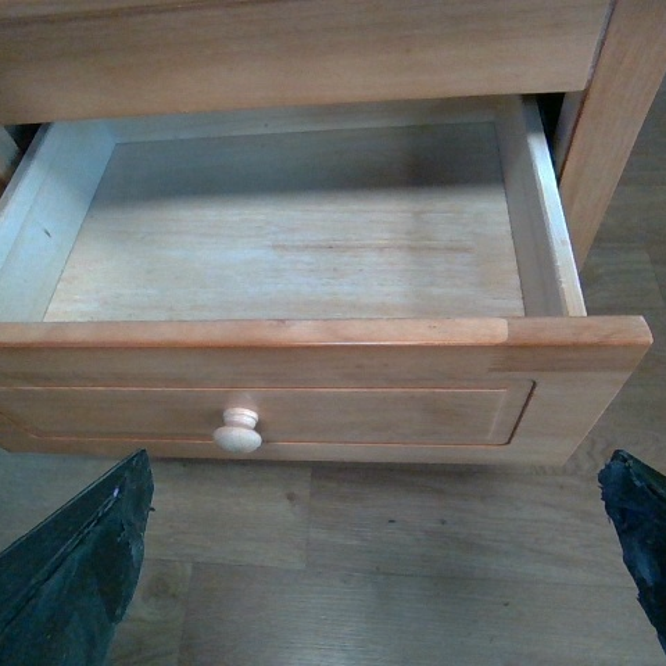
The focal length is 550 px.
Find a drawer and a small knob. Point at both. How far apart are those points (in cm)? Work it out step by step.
Drawer: pixel (351, 274), depth ≈ 39.1 cm
Small knob: pixel (236, 437), depth ≈ 27.8 cm
Difference across the image ≈ 11.5 cm
Depth difference = 39.1 − 27.8 = 11.3 cm
Straight-line distance = √(difference across the image² + depth difference²) = √(11.5² + 11.3²) = 16.1 cm
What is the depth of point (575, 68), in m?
0.28
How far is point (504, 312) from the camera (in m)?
0.36
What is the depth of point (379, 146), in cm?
45.6
